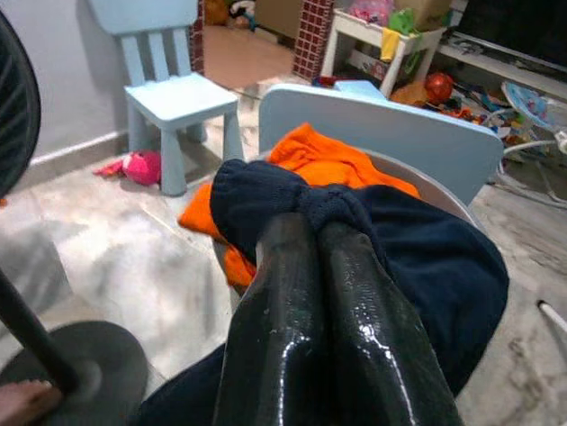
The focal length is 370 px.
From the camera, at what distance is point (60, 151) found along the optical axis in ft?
3.951

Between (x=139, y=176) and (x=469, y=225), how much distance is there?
1.087 metres

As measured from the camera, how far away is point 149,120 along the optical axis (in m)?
1.147

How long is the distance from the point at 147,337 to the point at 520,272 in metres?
1.226

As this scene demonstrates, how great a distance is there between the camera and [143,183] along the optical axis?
124.4 centimetres

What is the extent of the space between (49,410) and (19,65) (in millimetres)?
714

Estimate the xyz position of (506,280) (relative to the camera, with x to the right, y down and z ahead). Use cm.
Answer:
(23.3, 7.1, 37.4)

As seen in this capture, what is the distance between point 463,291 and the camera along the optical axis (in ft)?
1.028

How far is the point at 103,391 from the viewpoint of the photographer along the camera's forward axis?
0.774 m

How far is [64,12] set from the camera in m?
1.022

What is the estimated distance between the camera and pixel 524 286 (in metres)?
1.206

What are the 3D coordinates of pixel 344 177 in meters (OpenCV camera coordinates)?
(0.080, -0.046, 0.477)

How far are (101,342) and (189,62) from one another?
39.12 inches

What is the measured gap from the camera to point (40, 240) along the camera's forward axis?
41.01 inches

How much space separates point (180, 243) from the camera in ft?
3.662

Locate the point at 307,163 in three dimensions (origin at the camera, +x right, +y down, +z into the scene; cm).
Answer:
(3.4, -7.0, 51.3)

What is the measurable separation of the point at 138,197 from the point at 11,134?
0.926 m

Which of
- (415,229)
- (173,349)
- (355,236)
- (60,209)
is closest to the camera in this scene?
(355,236)

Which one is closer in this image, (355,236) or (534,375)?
(355,236)

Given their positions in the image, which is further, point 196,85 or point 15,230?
point 196,85

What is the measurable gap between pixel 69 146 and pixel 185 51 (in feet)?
1.707

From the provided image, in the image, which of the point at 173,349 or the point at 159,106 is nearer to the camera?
the point at 173,349

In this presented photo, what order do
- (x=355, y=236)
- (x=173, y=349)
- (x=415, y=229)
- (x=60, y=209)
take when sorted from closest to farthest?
(x=355, y=236) → (x=415, y=229) → (x=173, y=349) → (x=60, y=209)
